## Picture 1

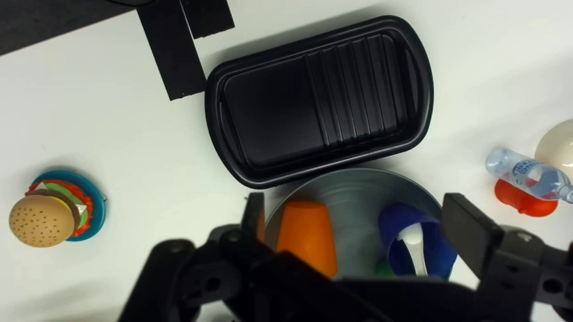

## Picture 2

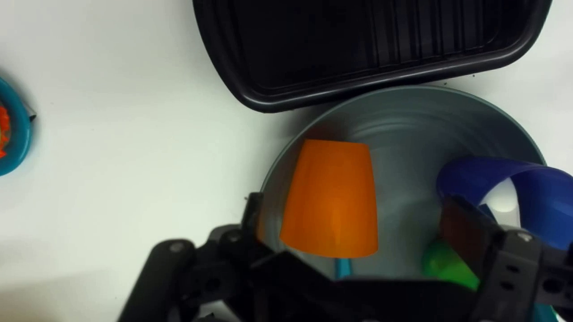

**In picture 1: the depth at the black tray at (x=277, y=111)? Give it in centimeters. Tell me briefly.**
Around 39.3 cm.

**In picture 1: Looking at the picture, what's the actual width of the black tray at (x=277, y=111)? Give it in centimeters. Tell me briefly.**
15.2 cm, roughly.

